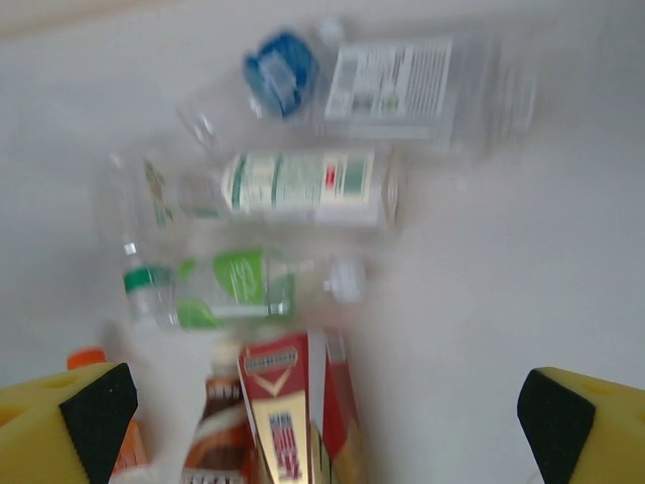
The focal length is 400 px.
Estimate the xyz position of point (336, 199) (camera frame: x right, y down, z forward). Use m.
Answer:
(0.010, -0.028, 0.259)

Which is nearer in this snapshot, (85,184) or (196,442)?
(196,442)

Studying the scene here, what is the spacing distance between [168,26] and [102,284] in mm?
306

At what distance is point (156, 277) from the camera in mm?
331

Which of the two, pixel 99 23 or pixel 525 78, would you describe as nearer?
pixel 525 78

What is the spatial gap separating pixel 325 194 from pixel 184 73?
275mm

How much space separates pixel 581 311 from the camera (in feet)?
0.82

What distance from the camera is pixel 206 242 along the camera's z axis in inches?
14.51

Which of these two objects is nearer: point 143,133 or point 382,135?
point 382,135

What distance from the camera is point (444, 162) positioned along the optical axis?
30.3cm

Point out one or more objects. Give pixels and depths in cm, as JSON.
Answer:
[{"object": "red-label bottle", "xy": [222, 432], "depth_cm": 27.1}]

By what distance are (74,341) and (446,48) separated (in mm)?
430

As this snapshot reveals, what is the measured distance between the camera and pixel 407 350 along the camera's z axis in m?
0.28

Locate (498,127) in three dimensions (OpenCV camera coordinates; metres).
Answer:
(0.123, -0.079, 0.272)

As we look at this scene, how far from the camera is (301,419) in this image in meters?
0.23

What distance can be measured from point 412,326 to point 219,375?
0.486 ft

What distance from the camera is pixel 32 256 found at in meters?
0.45

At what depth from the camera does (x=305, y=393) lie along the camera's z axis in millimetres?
237
